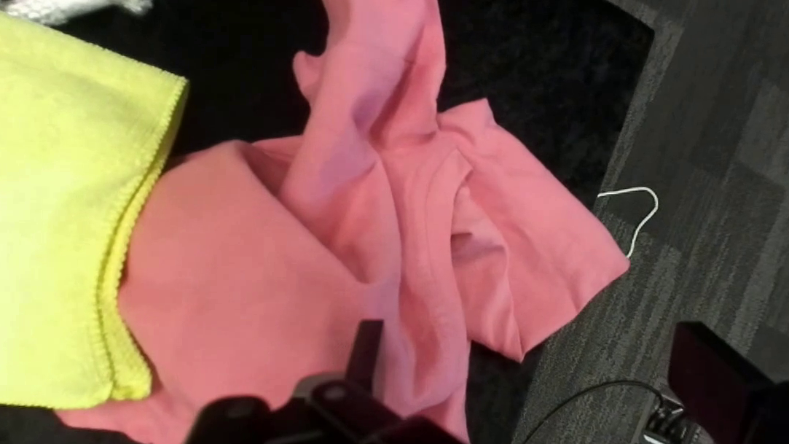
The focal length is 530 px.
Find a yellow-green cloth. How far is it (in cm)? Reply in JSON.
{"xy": [68, 108], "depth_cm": 21.5}
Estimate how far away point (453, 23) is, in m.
0.278
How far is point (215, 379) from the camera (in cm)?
18.2
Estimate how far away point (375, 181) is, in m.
0.216
